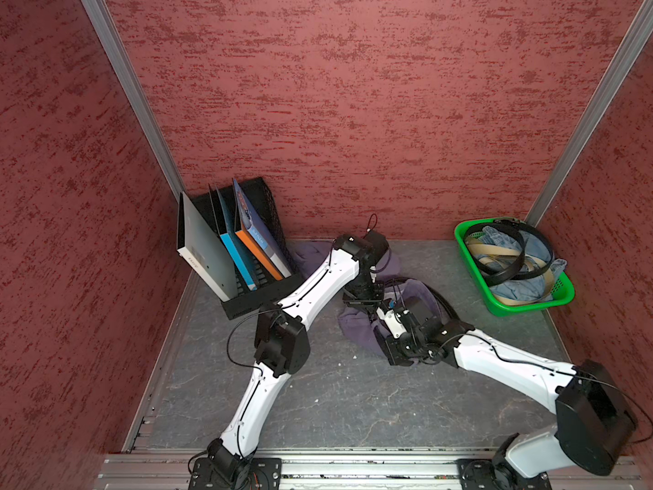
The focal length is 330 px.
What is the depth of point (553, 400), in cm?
46.2
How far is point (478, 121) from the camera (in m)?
0.914
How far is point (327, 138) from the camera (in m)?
0.951
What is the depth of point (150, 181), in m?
0.945
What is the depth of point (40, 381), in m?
0.614
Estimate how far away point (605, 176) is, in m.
0.864
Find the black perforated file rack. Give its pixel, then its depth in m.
(254, 255), 0.914 m
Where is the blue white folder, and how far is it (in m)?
(264, 228), 1.127 m
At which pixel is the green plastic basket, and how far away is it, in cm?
(513, 269), 97.7 cm
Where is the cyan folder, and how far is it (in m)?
(226, 229), 0.831 m
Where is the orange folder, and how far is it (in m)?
(252, 249), 0.894 m
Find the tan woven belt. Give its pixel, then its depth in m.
(476, 244), 1.143 m
